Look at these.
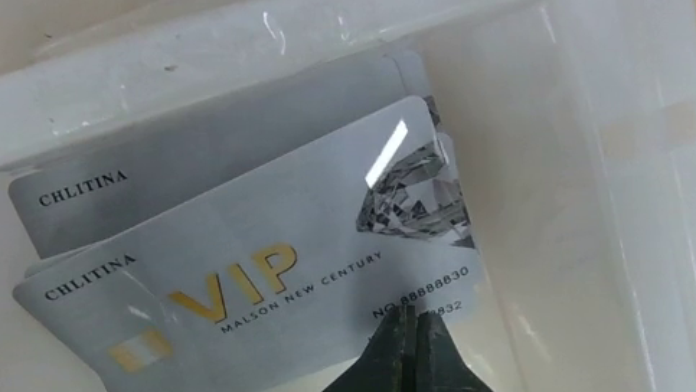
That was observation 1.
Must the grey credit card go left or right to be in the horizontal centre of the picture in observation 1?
right
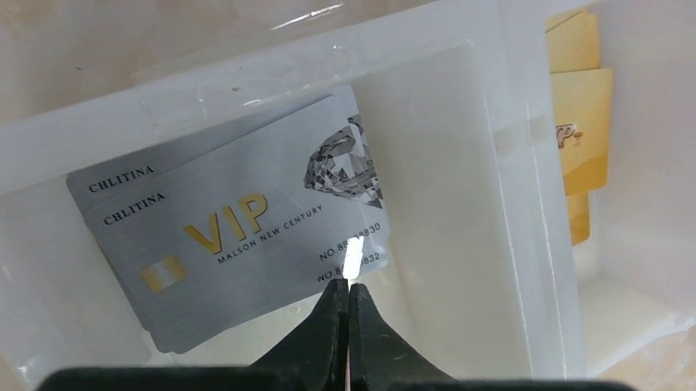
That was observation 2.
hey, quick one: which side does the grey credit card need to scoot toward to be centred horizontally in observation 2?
right
